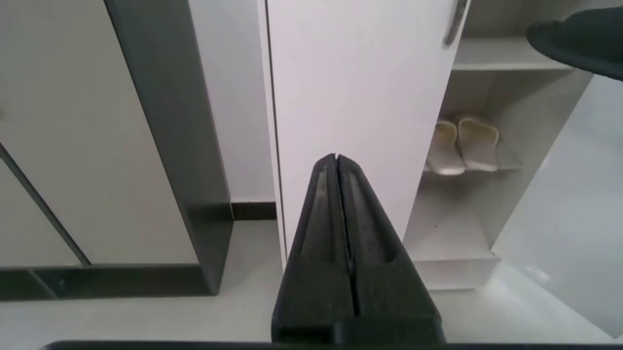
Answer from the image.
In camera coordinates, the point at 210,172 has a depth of 0.778 m.
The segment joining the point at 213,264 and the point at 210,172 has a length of 0.225 m.
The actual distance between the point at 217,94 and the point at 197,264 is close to 0.392 m.
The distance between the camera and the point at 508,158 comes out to 0.669 m.
